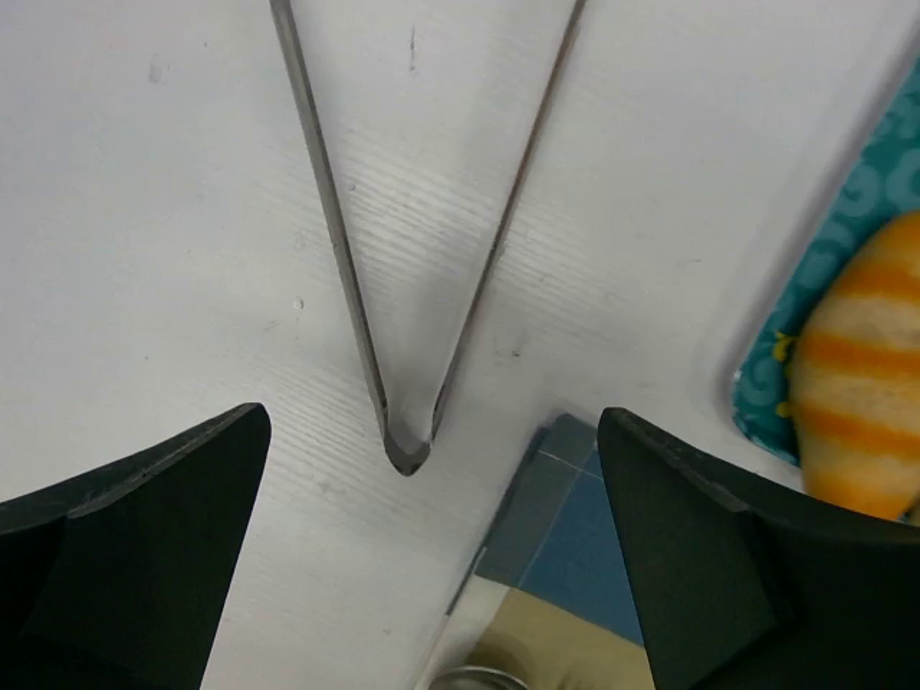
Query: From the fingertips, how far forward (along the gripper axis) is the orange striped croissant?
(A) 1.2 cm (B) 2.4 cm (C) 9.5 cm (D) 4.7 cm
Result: (D)
